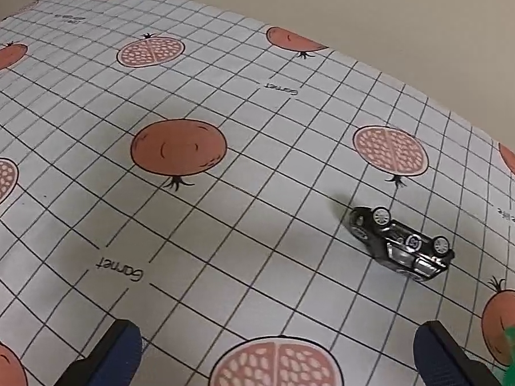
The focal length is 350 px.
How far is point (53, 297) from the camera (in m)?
0.176
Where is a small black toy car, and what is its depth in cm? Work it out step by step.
Position in the image: (401, 242)
Endpoints: (385, 265), (405, 224)
Span in the image = √((405 − 385)² + (265 − 224)²) = 46 px
Physical span ≈ 2.9 cm
Distance from the camera = focal length × physical span / span in the image = 350 × 2.9 / 46 = 22.1 cm
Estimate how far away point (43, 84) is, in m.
0.269
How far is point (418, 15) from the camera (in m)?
0.315
